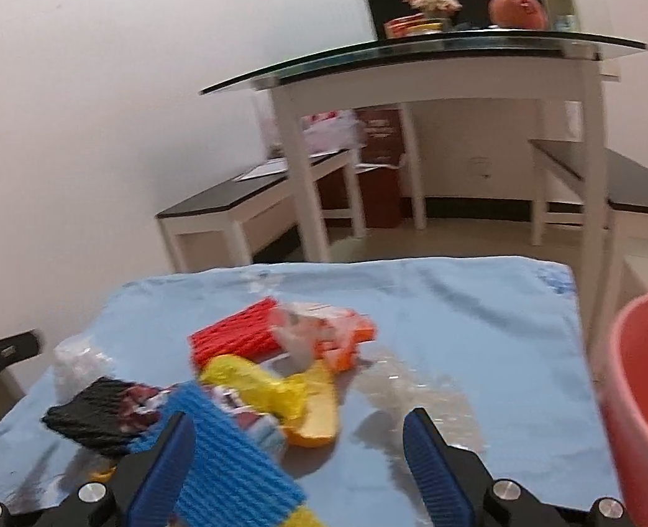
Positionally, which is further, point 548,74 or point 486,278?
point 548,74

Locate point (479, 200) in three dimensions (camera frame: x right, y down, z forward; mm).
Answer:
(762, -325, 1759)

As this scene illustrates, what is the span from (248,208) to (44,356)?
2.301 feet

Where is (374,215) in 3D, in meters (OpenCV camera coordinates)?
(0.247, -0.238, 1.869)

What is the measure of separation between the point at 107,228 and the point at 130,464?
107.8 centimetres

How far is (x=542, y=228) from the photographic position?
1447 millimetres

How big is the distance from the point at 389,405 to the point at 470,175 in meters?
1.78

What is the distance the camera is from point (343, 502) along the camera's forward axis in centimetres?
17.0

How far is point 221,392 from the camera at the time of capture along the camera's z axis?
19.9 centimetres

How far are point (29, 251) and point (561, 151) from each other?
1592 mm

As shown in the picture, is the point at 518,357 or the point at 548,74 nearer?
the point at 518,357

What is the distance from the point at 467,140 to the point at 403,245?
2.033 feet

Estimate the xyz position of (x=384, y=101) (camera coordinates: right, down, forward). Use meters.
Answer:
(0.113, -0.302, 0.663)

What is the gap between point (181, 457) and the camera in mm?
91

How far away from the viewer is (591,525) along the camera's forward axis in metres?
0.06

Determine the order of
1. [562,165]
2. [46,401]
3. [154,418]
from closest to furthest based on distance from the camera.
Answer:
[154,418], [46,401], [562,165]

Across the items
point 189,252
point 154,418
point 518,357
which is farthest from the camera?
point 189,252

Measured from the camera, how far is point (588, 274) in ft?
2.01

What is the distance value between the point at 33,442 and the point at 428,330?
353mm

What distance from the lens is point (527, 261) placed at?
0.33m

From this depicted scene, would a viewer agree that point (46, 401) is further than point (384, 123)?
No

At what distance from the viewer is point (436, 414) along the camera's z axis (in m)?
0.17

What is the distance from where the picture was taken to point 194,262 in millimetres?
1245
